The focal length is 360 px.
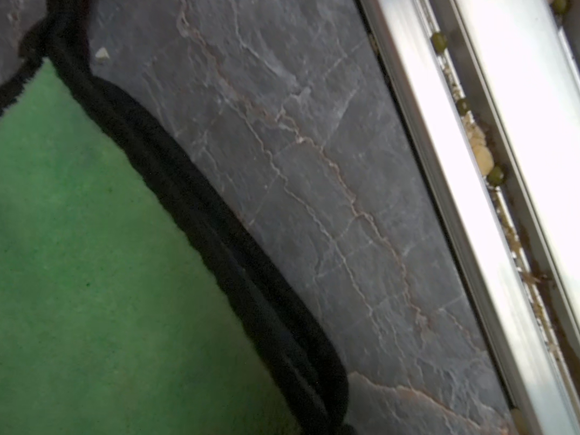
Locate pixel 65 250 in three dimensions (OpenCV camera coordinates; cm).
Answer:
(-7.0, 1.0, 12.2)

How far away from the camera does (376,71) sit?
0.10 m

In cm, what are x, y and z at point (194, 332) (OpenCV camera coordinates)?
(-2.8, 3.3, 11.2)

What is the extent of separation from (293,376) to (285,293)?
2.3cm

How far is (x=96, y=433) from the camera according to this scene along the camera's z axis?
4.74 inches

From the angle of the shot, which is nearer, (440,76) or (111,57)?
(440,76)

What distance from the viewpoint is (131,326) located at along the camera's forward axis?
4.61 inches

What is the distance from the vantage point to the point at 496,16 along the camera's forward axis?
0.09m

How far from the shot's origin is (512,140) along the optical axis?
3.65 inches

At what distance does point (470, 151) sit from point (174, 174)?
86 mm

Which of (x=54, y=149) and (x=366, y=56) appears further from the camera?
(x=54, y=149)

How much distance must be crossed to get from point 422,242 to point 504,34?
5.6 centimetres

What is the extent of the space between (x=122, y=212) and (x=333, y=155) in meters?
0.07

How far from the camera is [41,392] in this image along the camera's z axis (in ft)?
0.41

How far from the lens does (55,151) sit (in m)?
0.12

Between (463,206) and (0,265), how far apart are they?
0.15 metres

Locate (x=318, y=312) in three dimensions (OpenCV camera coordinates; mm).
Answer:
(9, 27, 106)

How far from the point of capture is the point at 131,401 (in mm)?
117

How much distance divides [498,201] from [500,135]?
0.02 meters

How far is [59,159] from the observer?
12.3 centimetres
